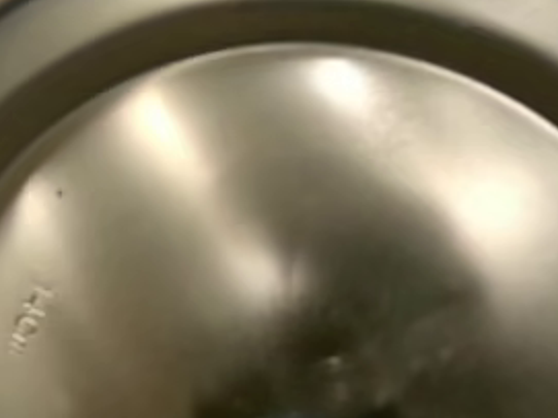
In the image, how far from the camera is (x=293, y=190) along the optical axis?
0.14 meters

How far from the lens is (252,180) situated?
14.6cm

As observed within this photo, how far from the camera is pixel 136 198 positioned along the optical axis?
15.1 centimetres

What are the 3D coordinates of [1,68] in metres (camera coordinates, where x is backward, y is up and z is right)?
(-0.151, 0.025, -0.049)

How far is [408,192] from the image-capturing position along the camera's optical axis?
14.2 cm

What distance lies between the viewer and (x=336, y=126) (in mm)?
144

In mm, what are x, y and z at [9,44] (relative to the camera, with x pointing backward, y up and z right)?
(-151, 29, -47)

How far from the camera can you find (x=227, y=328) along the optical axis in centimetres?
14.7

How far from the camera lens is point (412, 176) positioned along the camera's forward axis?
142mm

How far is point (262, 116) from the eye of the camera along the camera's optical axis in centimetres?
14.6

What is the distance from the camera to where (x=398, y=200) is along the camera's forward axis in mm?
142
